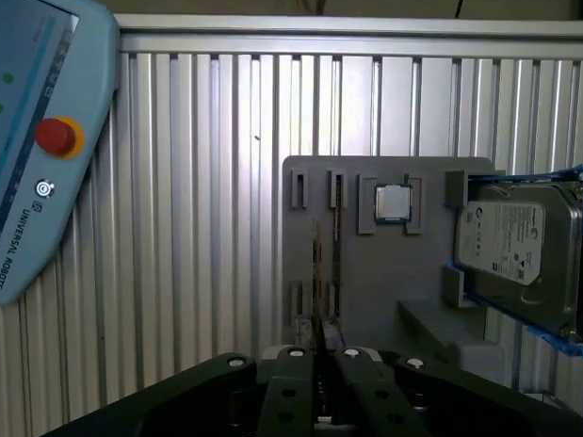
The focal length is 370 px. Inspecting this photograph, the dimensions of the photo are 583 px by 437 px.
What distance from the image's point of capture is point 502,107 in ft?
1.212

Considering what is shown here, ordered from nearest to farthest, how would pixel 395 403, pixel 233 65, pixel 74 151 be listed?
pixel 395 403
pixel 74 151
pixel 233 65

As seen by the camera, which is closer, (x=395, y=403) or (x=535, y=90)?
(x=395, y=403)

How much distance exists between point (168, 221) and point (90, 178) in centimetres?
8.7

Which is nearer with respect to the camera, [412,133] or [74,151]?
[74,151]

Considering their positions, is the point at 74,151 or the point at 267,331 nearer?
the point at 74,151

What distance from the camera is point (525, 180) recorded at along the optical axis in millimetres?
272

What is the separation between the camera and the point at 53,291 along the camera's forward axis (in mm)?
371

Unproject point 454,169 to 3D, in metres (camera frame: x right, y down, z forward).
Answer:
(0.159, -0.048, 0.364)

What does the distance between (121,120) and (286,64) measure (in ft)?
0.555

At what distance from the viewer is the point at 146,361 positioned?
0.380 m

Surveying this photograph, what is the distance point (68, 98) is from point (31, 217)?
11.2cm

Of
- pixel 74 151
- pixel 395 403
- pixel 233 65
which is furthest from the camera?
pixel 233 65

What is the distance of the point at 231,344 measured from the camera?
38.0 cm

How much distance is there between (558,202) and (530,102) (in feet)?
0.602

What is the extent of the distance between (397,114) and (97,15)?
0.287 meters

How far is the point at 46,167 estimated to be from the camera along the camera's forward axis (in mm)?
330

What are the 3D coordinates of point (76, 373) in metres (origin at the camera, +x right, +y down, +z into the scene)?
(-0.224, 0.161, 0.379)

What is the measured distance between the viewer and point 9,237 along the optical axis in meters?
0.334

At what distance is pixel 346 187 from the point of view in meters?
0.344

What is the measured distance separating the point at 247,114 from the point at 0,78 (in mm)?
220

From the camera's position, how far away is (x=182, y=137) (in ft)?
1.194

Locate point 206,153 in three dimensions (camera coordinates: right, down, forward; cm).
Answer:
(-8.3, -6.3, 36.6)
